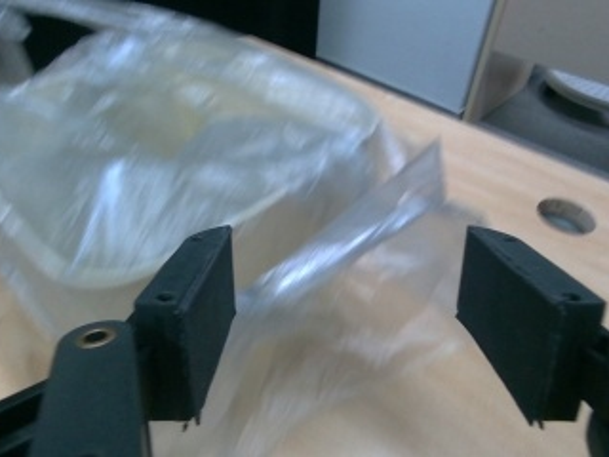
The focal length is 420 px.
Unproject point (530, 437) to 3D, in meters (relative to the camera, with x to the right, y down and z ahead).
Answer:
(0.128, 0.118, 0.229)

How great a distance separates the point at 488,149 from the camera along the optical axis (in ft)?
1.452

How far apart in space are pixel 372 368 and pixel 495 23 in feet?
4.708

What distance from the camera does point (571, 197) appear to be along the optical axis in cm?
38.6

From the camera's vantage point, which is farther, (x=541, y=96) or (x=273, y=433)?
(x=541, y=96)

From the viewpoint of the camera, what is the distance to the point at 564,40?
4.019ft

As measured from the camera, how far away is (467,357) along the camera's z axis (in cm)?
26.5

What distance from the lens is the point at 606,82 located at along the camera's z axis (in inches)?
47.62

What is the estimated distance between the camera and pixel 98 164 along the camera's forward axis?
20.2 centimetres

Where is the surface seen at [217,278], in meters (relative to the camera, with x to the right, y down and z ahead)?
(-0.018, 0.011, 0.087)

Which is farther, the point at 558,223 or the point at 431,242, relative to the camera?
the point at 558,223

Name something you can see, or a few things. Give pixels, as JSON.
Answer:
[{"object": "bin", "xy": [147, 172]}, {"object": "bag", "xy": [358, 237]}]

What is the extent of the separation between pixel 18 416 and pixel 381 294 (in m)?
0.257

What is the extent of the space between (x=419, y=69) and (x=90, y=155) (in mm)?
1588

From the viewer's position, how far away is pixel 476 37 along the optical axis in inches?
54.00

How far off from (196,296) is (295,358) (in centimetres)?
20.1

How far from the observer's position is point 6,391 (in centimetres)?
24.4

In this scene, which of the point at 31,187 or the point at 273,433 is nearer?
the point at 31,187
